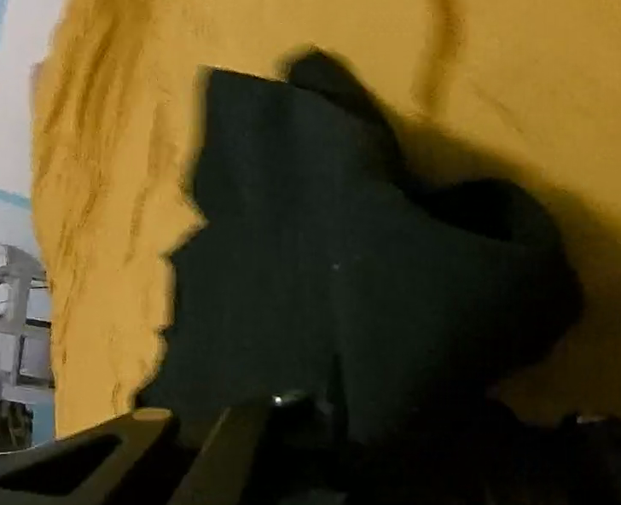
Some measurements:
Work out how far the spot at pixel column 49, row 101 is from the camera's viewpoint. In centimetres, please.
158.4
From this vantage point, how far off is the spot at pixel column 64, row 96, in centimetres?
153.4
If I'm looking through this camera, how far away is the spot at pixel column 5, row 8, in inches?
68.0
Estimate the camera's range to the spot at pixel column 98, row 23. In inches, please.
55.3
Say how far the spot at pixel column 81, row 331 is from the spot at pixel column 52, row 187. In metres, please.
0.486
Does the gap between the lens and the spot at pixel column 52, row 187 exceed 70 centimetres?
Yes.
